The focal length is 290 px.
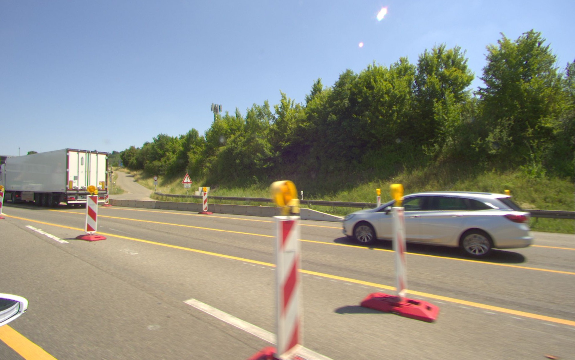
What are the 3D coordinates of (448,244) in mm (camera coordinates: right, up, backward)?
(3831, -1348, -7002)

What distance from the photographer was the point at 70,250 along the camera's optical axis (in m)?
7.06

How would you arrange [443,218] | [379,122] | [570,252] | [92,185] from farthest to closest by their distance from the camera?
[379,122]
[92,185]
[570,252]
[443,218]

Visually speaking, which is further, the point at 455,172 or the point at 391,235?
the point at 455,172

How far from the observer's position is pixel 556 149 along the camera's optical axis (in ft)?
56.9

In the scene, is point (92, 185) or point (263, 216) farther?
point (92, 185)

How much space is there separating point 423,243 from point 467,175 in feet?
47.8

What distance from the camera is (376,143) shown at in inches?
1036

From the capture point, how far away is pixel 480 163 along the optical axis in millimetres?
18617

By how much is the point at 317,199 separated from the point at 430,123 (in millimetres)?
10759

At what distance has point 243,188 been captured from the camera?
100 ft

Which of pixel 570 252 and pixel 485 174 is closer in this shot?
pixel 570 252

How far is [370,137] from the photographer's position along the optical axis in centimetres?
2494

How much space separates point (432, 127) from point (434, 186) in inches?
277

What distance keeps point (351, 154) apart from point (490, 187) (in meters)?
11.0

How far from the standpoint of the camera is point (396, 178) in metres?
21.9

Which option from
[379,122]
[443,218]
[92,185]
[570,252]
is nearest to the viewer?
[443,218]

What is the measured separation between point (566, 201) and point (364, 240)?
1287 cm

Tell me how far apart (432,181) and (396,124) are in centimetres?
584

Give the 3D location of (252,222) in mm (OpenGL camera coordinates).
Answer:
(-1611, -1627, -13399)

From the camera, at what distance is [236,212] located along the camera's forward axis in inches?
683

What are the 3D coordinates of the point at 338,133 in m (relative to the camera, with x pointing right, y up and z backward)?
(4.47, 4.45, -26.17)

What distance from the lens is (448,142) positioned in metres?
22.5
